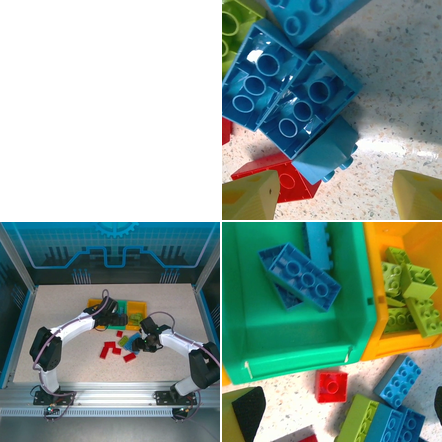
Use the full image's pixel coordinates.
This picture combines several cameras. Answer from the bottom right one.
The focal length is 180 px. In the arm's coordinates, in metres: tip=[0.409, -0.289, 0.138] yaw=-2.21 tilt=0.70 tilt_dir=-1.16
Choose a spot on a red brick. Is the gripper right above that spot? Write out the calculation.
Red brick: at (331, 386)
Where the gripper would land: (309, 372)
Offset right in the picture ≈ 0.021 m
Offset up in the picture ≈ -0.013 m
Picture right, in the arm's axes = (cos(yaw), sin(yaw)) = (cos(-2.21), sin(-2.21)) = (-0.597, -0.803)
Picture up, in the arm's axes = (-sin(yaw), cos(yaw)) = (0.803, -0.597)
Move = offset right × picture right + offset up × picture up = 0.021 × (-0.597, -0.803) + (-0.013) × (0.803, -0.597) = (-0.023, -0.009) m
New position = tip + move = (0.409, -0.289) + (-0.023, -0.009) = (0.386, -0.298) m
Distance to move = √((-0.023)² + (-0.009)²) = 0.025 m
Lined up (within 0.02 m)? 0.025 ≥ 0.02, so no
